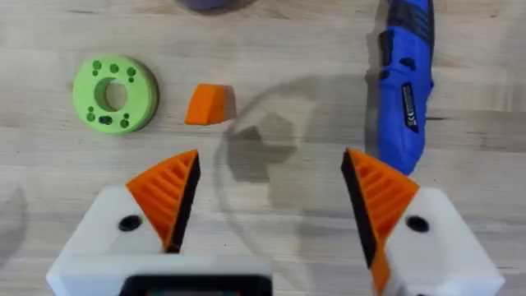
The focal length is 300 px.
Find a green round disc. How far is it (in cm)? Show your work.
Position in the image: (108, 68)
Edge pixels: (73, 94), (157, 94)
Span in the image = 157 − 73 = 84 px
Real span ≈ 9.2 cm
Depth = focal length × real span ÷ span in the image = 300 × 9.2 ÷ 84 = 32.9 cm
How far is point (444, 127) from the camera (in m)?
0.345
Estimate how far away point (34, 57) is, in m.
0.352
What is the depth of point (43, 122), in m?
0.359
